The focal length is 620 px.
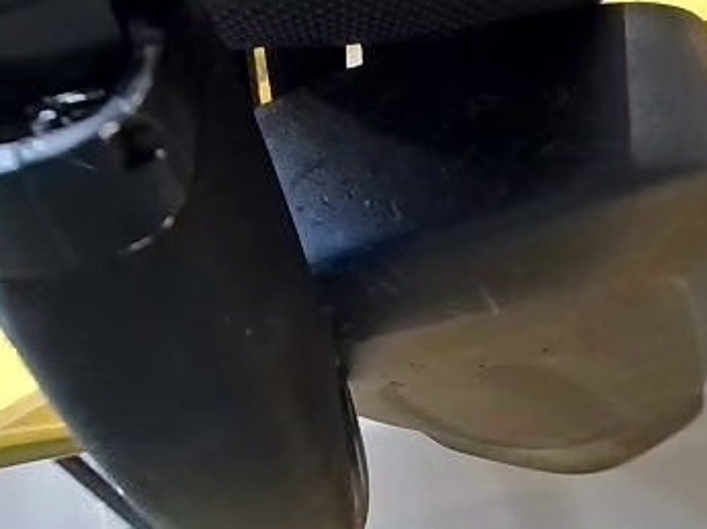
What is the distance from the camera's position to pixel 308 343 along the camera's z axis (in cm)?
7.1

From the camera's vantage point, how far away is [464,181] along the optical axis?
0.240ft

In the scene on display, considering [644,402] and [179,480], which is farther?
[644,402]

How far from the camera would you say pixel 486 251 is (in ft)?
0.235

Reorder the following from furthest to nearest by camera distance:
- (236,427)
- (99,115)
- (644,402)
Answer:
(644,402) > (236,427) > (99,115)

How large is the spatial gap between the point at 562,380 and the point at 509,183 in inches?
1.44

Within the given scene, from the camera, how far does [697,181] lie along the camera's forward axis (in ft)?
0.228

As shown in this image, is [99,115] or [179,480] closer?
[99,115]

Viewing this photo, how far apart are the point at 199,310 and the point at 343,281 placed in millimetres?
21

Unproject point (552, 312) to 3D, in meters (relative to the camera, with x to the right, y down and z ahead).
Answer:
(0.025, 0.006, 0.079)

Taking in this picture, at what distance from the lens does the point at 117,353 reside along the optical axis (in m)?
0.060

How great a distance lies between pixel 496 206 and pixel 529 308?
0.015 metres

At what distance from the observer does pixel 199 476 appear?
74 millimetres

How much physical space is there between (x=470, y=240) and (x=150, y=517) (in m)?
0.055

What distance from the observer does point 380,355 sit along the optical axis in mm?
82

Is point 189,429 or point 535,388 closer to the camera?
point 189,429

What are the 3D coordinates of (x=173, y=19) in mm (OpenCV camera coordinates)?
(-15, -20, 51)

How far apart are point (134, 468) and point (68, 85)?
4.4 cm

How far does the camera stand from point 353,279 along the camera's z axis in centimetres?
7.5

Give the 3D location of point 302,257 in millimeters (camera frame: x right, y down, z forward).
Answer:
(-6, -1, 70)

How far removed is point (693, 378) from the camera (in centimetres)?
9.8

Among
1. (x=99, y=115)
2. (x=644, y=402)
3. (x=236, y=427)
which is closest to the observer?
(x=99, y=115)

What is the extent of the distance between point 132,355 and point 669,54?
69mm
